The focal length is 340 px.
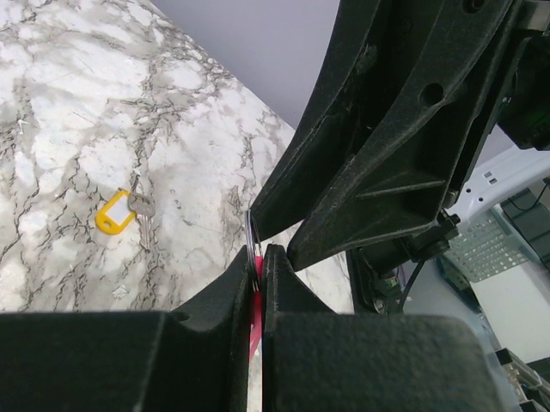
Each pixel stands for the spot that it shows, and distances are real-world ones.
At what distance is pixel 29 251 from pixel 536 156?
518 millimetres

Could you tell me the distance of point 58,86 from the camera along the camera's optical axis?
0.30 m

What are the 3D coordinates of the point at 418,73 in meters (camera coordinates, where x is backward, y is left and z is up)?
(-0.122, -0.051, 0.050)

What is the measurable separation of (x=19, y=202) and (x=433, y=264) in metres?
0.82

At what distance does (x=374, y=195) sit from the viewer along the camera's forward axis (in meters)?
0.14

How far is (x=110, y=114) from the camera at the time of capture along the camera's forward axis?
1.075ft

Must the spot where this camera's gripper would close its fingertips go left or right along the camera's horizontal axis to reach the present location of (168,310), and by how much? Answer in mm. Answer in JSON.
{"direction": "left", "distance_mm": 74}

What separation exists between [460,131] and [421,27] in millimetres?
46

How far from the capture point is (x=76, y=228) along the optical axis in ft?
0.77

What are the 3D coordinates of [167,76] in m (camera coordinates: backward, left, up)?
(-0.448, 0.148, 0.179)

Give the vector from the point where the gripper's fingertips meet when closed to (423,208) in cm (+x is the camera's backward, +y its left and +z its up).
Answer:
(-0.9, -7.5, 2.0)

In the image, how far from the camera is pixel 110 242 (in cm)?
24.8

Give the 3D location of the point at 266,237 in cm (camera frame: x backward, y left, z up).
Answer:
(-14.8, 0.5, -1.2)

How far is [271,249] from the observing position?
13.4 cm

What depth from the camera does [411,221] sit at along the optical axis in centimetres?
15.7

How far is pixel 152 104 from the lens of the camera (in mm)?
388

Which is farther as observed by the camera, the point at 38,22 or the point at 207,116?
the point at 207,116

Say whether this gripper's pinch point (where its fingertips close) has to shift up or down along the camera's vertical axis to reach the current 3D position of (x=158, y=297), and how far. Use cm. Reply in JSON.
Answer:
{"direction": "down", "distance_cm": 4.6}

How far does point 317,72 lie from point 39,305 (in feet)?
1.94

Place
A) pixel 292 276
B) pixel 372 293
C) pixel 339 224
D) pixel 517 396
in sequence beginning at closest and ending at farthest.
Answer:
pixel 292 276 < pixel 339 224 < pixel 372 293 < pixel 517 396

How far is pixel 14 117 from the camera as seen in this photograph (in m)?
0.25

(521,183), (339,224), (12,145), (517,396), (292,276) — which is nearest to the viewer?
(292,276)

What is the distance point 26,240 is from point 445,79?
243 mm

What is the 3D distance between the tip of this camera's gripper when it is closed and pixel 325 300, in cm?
27.7

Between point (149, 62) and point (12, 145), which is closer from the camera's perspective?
point (12, 145)

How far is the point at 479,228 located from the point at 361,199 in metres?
0.85

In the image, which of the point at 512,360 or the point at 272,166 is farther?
the point at 512,360
